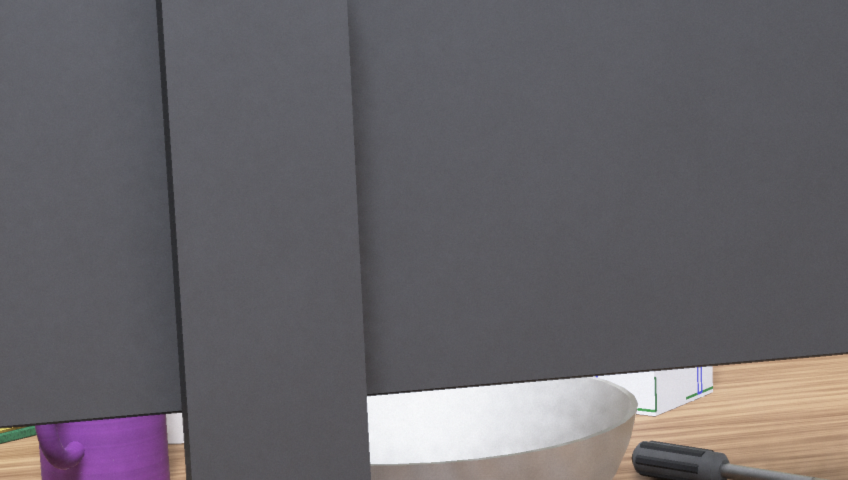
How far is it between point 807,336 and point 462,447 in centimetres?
33.9

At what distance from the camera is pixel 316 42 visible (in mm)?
631

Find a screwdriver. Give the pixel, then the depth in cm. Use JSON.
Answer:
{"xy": [697, 464], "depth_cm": 103.2}

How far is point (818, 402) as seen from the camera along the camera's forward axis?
120.3 centimetres

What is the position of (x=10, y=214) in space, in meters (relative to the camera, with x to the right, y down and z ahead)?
(-0.126, -0.008, 0.647)

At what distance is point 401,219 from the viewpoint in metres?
0.67

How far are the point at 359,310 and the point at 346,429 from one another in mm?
37

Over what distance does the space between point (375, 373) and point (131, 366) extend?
0.08 metres

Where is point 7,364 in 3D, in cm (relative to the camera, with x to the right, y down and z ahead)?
(-12.9, 3.8, 65.3)

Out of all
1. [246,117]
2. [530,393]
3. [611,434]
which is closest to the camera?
[246,117]

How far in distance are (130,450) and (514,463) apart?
10.90 inches

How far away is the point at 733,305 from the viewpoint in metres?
0.70

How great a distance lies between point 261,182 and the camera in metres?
0.63

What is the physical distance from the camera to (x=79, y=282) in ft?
2.14

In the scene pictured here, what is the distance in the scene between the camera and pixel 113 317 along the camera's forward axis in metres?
0.66

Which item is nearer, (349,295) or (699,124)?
(349,295)

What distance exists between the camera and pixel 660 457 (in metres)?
1.05

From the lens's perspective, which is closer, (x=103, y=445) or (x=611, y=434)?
(x=611, y=434)
